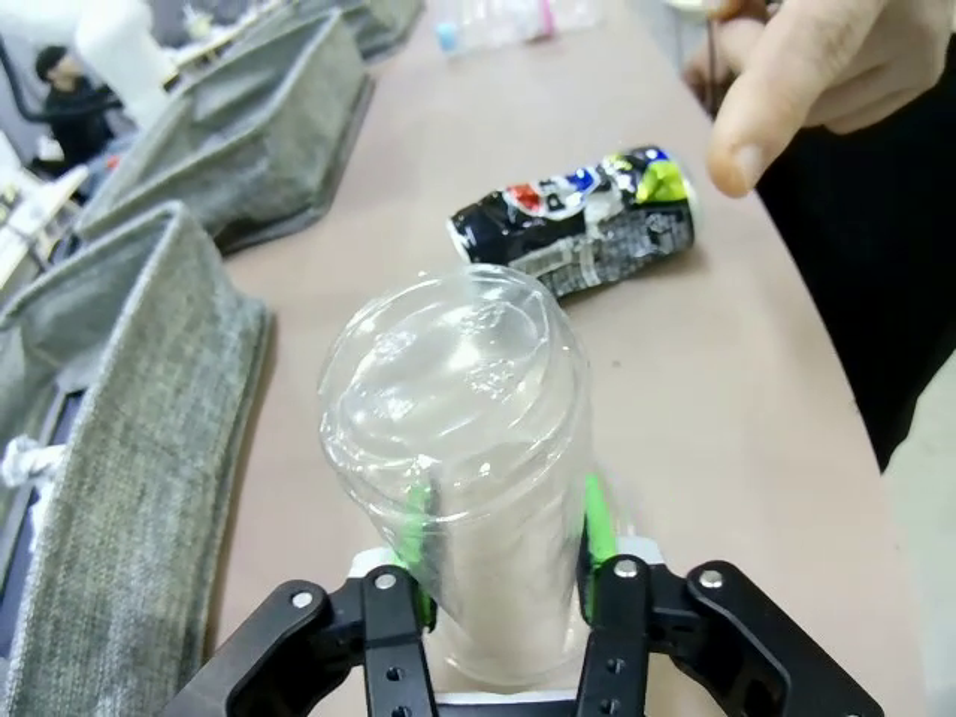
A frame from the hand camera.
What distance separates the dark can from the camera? 23.0cm, roughly.
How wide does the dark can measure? Roughly 5.2cm.
